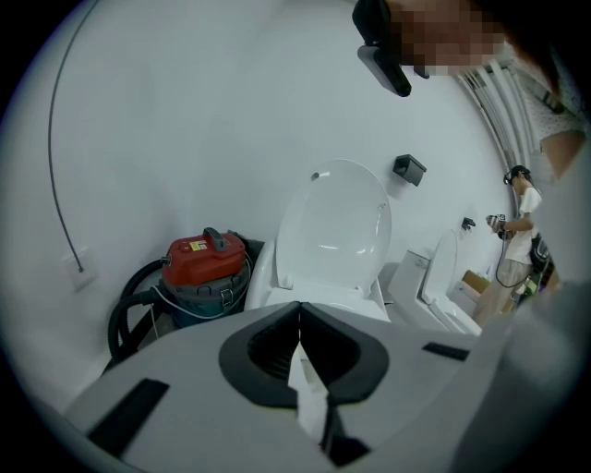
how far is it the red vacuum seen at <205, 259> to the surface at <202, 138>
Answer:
Estimated: 64.2 centimeters.
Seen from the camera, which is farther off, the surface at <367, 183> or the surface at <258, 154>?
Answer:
The surface at <258, 154> is further.
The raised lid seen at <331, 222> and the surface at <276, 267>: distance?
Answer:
20.8 centimeters or so.
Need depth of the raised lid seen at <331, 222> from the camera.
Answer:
Estimated at 40.8 centimeters.
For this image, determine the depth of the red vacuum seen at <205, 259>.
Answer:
Around 38.4 centimeters.
